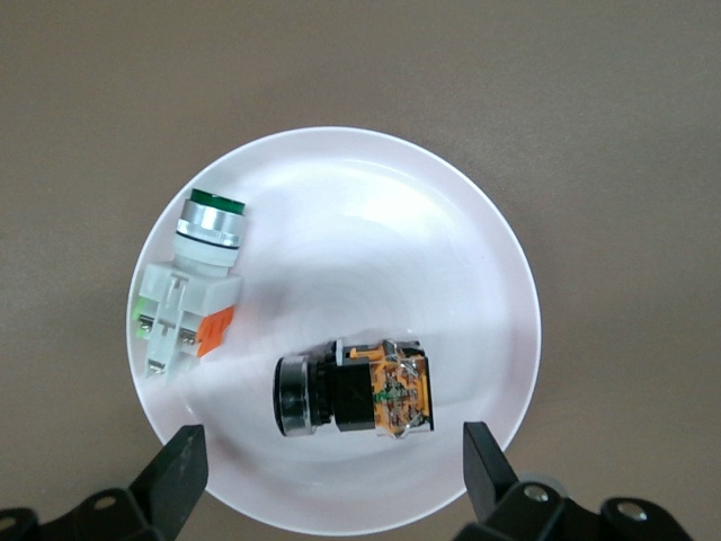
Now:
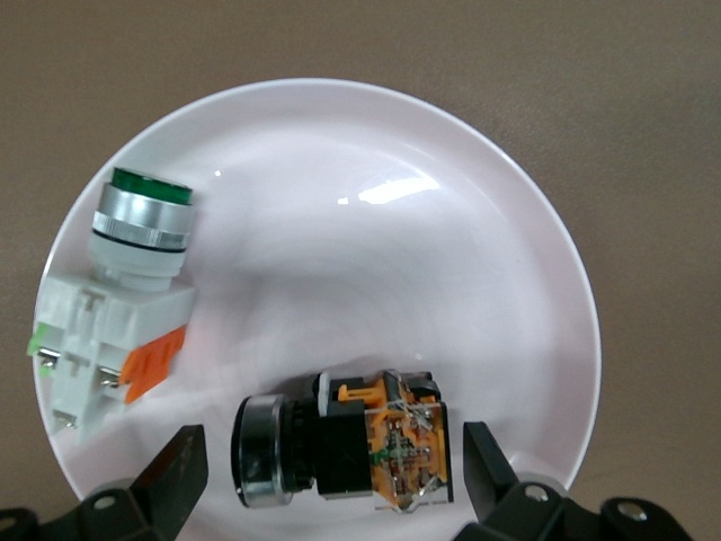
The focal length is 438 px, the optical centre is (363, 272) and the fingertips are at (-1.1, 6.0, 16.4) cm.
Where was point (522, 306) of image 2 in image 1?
[485, 292]
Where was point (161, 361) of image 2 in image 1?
[219, 330]
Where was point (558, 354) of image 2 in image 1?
[511, 329]
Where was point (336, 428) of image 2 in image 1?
[348, 374]
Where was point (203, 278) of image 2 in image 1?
[248, 270]
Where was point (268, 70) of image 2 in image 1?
[299, 119]
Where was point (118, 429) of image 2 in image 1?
[183, 386]
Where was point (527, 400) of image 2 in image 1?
[489, 365]
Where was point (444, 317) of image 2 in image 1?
[428, 299]
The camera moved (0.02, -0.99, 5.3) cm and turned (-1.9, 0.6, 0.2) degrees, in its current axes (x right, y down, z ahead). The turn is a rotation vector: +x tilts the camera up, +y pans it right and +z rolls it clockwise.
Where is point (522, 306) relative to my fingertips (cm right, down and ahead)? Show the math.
In image 1: (485, 292)
Lens distortion: small
Without the rotation = (485, 292) rotated by (1.9, -0.6, -0.2) degrees = (480, 277)
Shift in x = 480 - 522 = -42 px
Pixels from centre = 480 - 363 = 117 px
Depth = (focal length · move right - pixels from centre · move ahead) / shift = (438 · 0.02 - 117 · 5.3) / (-42) = (8.76 - 620.1) / (-42) = -611.34 / (-42) = 14.6 cm
Right of the camera = (x - centre x) · depth / focal length = (522 - 363) · 14.6 / 438 = 5.3 cm
Down from the camera = (y - centre y) · depth / focal length = (306 - 272) · 14.6 / 438 = 1.1 cm
Offset = (right, down, depth) - fingertips = (5.3, 1.1, 14.6) - (-1.1, 6.0, 16.4) = (6.4, -4.9, -1.8) cm
Between the fingers? no
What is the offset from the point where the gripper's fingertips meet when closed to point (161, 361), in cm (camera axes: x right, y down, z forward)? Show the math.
In image 1: (219, 330)
Lens distortion: small
Without the rotation = (219, 330) rotated by (1.9, -0.6, -0.2) degrees = (215, 316)
Shift in x = 215 - 161 = 54 px
Pixels from centre = 215 - 363 = -148 px
Depth = (focal length · move right - pixels from centre · move ahead) / shift = (438 · 0.02 - (-148) · 5.3) / 54 = (8.76 - (-784.4)) / 54 = 793.16 / 54 = 14.7 cm
Right of the camera = (x - centre x) · depth / focal length = (161 - 363) · 14.7 / 438 = -6.8 cm
Down from the camera = (y - centre y) · depth / focal length = (361 - 272) · 14.7 / 438 = 3.0 cm
Offset = (right, down, depth) - fingertips = (-6.8, 3.0, 14.7) - (-1.1, 6.0, 16.4) = (-5.7, -3.0, -1.7) cm
Between the fingers? no
